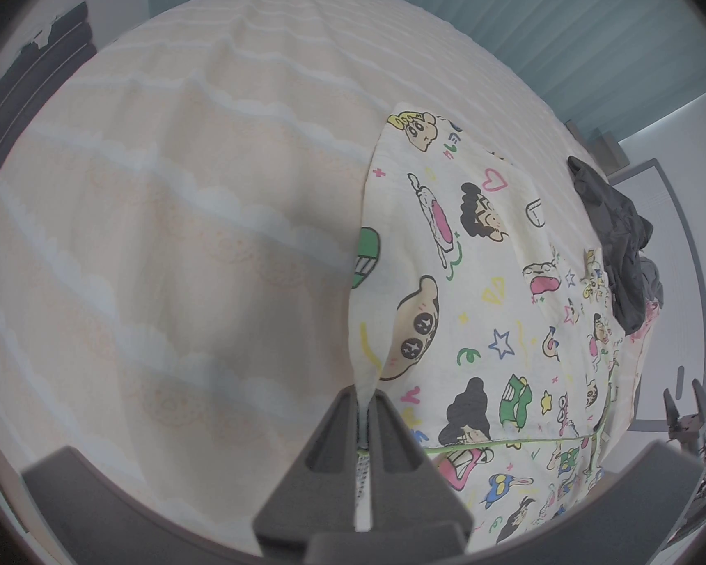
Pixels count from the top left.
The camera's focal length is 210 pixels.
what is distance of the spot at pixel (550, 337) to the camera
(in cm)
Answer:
The spot at pixel (550, 337) sits about 14.5 cm away.
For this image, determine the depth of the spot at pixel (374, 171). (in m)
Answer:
Around 0.123 m.
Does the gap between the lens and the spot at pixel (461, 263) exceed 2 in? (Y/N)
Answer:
Y.
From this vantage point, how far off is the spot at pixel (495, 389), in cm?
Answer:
11.8 cm, roughly.
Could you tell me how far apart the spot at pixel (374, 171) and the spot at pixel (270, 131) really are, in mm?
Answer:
About 71 mm apart.
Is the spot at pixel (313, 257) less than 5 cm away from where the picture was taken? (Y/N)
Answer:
N.
